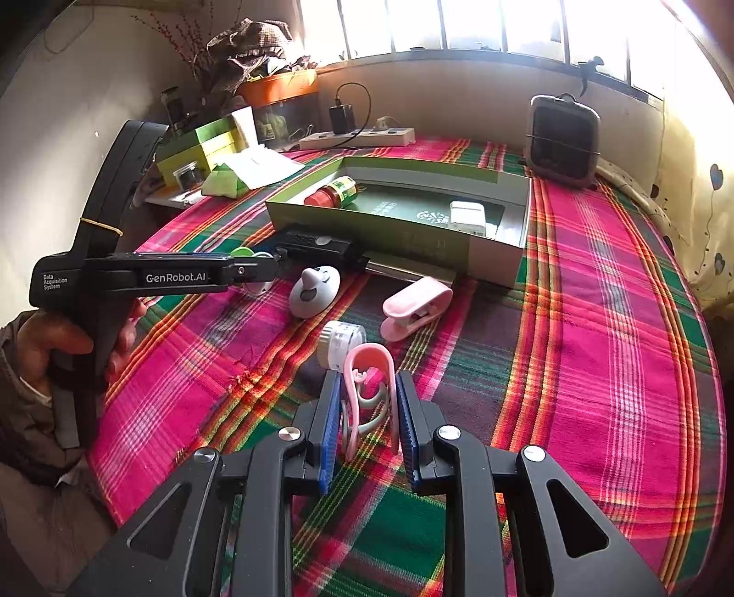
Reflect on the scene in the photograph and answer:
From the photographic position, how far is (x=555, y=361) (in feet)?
0.45

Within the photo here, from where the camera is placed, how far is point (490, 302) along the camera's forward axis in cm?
17.7

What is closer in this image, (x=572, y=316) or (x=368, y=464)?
(x=368, y=464)

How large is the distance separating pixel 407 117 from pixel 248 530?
29.96 inches

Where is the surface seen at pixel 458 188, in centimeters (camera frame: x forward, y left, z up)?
(29.0, -10.8, 13.6)

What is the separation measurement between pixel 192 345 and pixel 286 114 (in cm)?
71.0

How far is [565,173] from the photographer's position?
0.990ft

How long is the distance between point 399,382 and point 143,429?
17.6 cm

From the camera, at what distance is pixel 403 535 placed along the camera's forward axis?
9.1 cm

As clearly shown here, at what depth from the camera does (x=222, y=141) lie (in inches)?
21.84

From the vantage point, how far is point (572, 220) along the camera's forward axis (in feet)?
0.80

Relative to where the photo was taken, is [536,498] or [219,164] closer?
[536,498]

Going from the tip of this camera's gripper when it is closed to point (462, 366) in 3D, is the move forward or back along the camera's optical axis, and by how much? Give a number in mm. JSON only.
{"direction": "forward", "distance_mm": 19}

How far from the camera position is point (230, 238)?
298 millimetres

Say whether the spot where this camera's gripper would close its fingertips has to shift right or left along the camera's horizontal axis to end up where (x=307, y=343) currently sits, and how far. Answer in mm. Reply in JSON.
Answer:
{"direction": "left", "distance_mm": 37}

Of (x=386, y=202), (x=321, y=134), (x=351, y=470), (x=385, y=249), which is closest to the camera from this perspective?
(x=351, y=470)

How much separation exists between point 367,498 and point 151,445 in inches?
5.56

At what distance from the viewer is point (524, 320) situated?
0.16 m

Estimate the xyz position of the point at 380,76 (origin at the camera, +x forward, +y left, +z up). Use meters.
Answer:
(0.538, -0.041, 0.589)

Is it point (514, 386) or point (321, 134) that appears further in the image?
point (321, 134)

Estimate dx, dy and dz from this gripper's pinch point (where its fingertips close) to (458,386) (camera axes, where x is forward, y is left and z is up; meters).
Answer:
(0.011, -0.049, -0.005)

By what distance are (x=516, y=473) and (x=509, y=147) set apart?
0.60 meters

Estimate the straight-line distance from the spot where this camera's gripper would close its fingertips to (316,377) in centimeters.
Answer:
3.9

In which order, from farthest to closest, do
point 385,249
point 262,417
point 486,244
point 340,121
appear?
point 340,121 > point 385,249 > point 486,244 > point 262,417

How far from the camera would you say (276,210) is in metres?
0.26

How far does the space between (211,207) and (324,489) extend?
466 mm

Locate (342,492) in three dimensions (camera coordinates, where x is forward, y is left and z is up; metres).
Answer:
(0.109, 0.010, -0.084)
